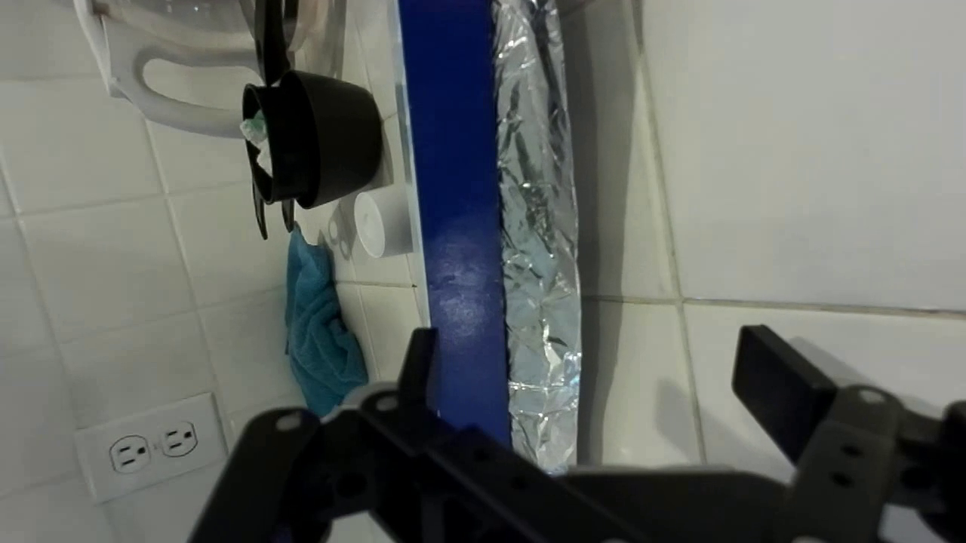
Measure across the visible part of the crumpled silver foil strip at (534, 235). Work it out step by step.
Real size: about 3.0 cm
Edge pixels: (501, 237), (577, 233)
Apparent size = sqrt((577 - 501)^2 + (237 - 233)^2) = 76 px
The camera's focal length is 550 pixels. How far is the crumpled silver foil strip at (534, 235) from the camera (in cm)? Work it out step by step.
Distance from the camera = focal length * real size / apparent size = 550 * 3.0 / 76 = 21.7 cm
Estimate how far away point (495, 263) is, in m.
0.22
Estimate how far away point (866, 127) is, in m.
0.14
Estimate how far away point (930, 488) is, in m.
0.11
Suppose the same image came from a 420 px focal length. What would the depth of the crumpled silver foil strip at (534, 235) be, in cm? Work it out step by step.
Distance from the camera = focal length * real size / apparent size = 420 * 3.0 / 76 = 16.6 cm
